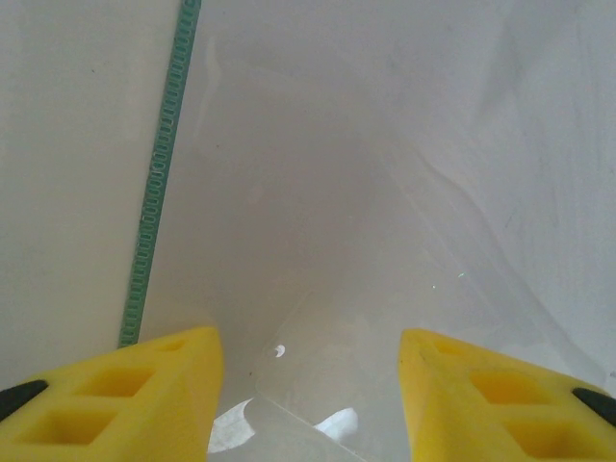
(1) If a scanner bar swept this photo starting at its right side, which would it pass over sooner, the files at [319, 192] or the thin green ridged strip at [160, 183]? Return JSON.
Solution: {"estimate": "the files"}
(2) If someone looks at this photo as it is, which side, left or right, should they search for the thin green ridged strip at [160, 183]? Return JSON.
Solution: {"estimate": "left"}
